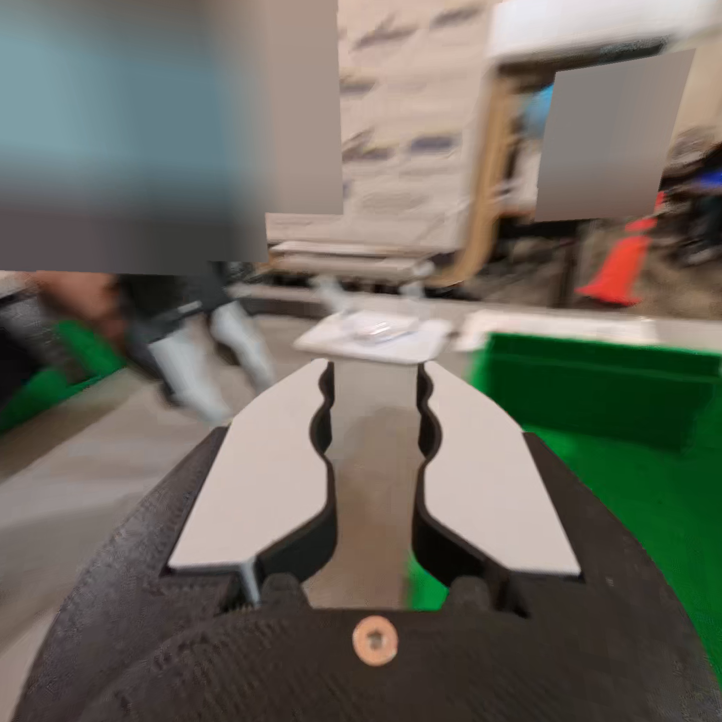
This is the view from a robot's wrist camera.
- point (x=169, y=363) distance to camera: 286 millimetres
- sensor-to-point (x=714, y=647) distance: 197 millimetres
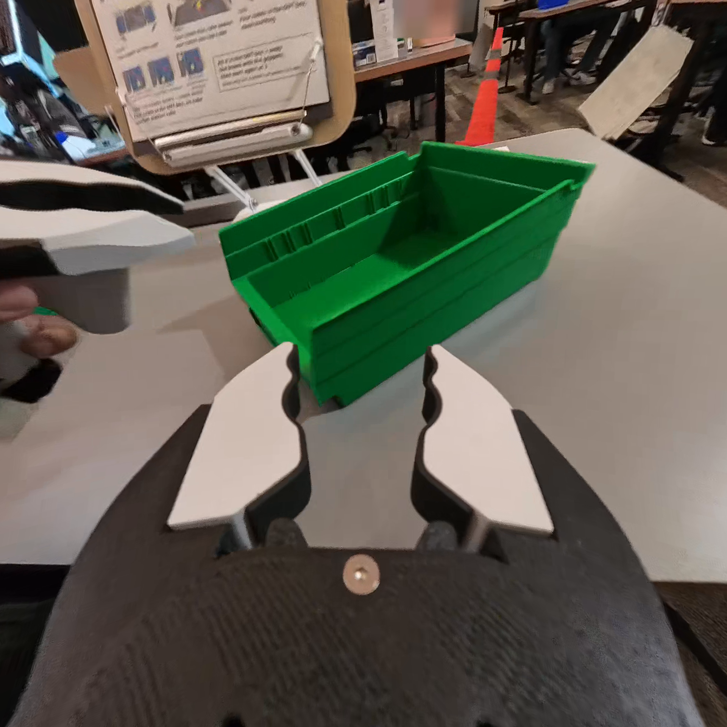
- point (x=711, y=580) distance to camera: 153 millimetres
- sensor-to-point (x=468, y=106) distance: 3828 millimetres
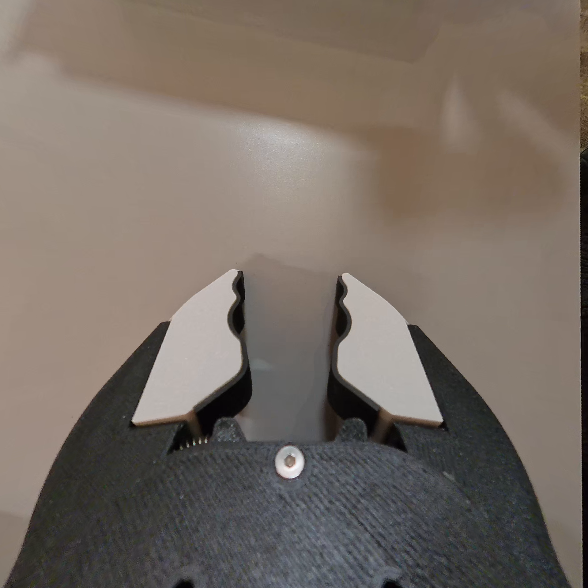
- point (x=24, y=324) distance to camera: 133 millimetres
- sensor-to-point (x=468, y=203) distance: 162 millimetres
